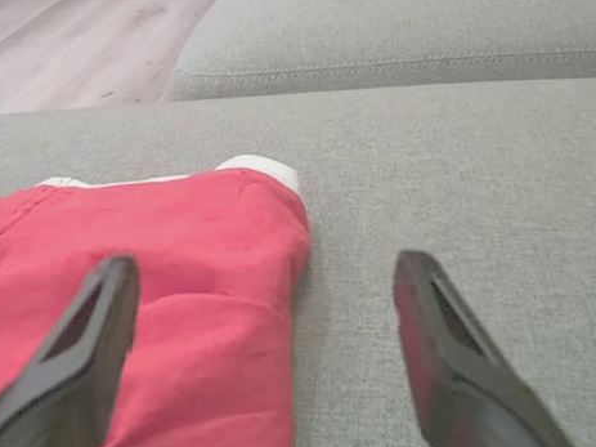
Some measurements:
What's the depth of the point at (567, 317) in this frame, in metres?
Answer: 0.246 m.
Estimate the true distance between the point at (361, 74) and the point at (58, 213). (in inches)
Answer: 15.7 in.
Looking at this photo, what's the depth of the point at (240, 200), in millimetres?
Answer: 263 mm.
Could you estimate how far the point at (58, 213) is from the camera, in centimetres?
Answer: 27.0 cm.
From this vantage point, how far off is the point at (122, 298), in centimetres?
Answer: 9.9 cm.
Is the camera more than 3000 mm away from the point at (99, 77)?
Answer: No.
